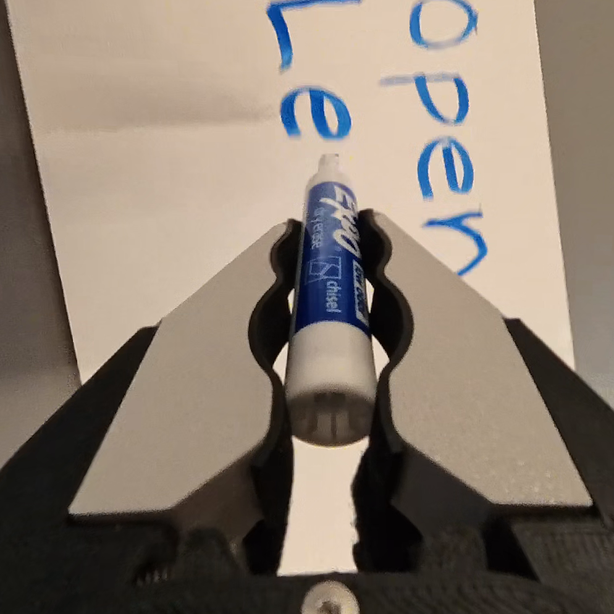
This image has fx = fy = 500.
The range from the camera to the surface at x=204, y=478 is 70 mm.
Seen from the camera, the surface at x=260, y=532 lies at a depth of 215 mm.
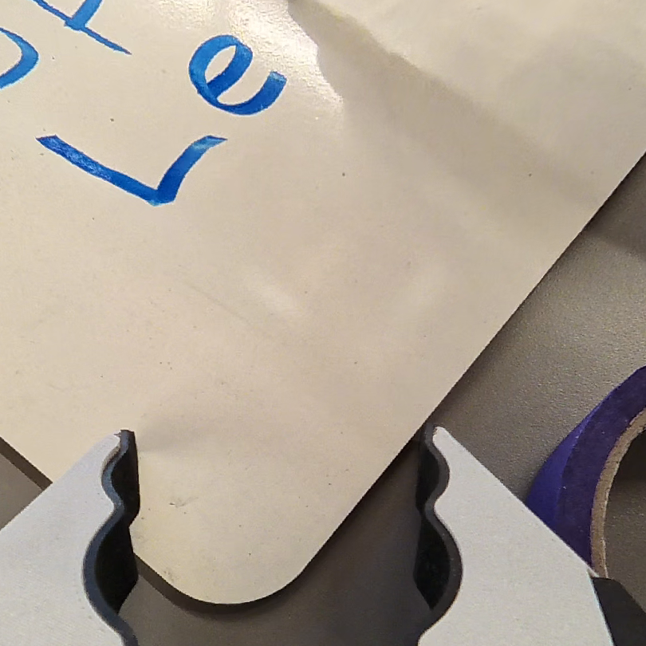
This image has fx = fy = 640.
The range from the camera to the surface at x=392, y=75 is 211 mm.
Seen from the camera, the surface at x=163, y=9 lies at a depth of 225 mm.
